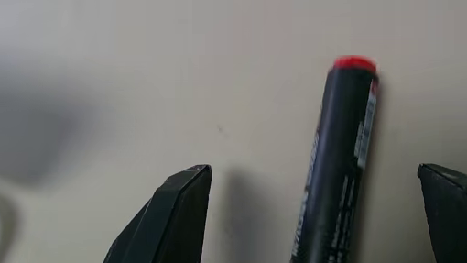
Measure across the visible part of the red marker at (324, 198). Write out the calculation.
Actual span: about 1.7 cm
Edges: (304, 194), (356, 204)
Apparent span = sqrt((356 - 304)^2 + (204 - 194)^2) = 53 px
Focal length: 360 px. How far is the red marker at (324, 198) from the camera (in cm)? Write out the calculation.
Depth = focal length * actual span / apparent span = 360 * 1.7 / 53 = 11.5 cm
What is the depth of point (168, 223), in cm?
8.6
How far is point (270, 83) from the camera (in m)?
0.13
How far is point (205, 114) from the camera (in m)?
0.13
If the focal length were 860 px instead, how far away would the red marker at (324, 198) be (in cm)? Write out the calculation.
Depth = focal length * actual span / apparent span = 860 * 1.7 / 53 = 27.6 cm
